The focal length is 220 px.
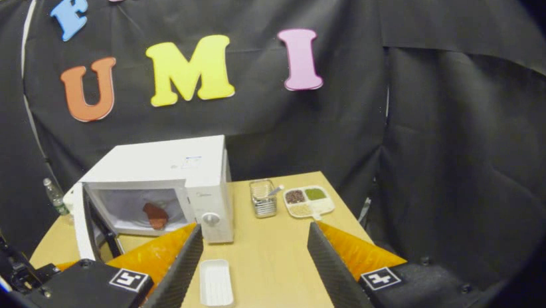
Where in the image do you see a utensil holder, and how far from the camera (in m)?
(263, 197), 0.706 m

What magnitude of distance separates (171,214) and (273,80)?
704 millimetres

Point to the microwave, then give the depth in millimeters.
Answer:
(181, 165), 515 millimeters

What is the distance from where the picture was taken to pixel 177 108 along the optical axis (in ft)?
2.699

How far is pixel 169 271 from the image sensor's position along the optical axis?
79 mm

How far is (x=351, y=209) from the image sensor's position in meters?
1.251

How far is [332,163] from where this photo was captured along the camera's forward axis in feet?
3.443

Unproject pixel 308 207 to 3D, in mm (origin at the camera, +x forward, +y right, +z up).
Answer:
(709, 126, -209)

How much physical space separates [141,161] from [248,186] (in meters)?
0.450

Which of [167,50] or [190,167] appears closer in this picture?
[190,167]

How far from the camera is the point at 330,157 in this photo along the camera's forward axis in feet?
3.387

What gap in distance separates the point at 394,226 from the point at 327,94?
90.1 centimetres

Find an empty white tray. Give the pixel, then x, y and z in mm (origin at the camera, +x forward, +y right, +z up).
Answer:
(216, 283), at (417, -125, -365)

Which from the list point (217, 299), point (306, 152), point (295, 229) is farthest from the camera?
point (306, 152)

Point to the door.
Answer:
(87, 229)

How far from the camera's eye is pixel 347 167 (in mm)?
1066

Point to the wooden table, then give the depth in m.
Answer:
[271,292], 0.408 m

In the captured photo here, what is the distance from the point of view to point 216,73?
79.8 centimetres

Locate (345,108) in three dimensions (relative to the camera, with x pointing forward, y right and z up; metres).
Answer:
(0.938, 0.348, 0.235)

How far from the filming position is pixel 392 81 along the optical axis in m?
0.853

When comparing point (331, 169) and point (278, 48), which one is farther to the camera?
point (331, 169)

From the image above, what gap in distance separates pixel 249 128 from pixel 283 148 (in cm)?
18.9
